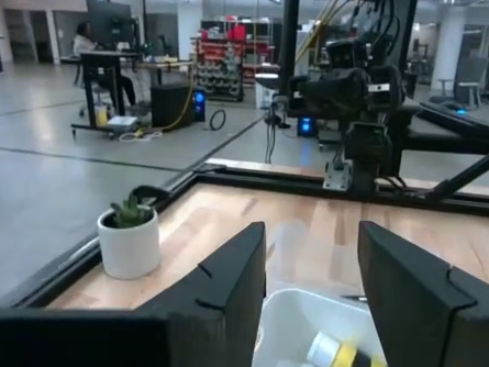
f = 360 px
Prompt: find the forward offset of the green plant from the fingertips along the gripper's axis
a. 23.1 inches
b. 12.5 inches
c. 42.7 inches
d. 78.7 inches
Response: b.

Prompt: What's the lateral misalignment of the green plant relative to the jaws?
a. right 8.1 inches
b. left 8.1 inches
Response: b.

